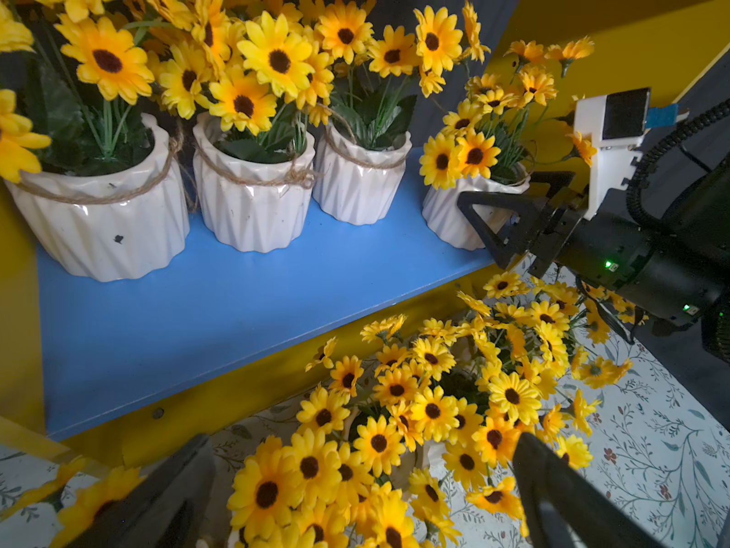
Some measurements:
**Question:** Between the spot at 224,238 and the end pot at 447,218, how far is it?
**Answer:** approx. 21.9 cm

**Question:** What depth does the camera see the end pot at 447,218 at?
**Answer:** approx. 32.7 cm

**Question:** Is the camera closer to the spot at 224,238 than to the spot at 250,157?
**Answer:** nope

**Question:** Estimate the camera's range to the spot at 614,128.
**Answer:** approx. 22.7 cm

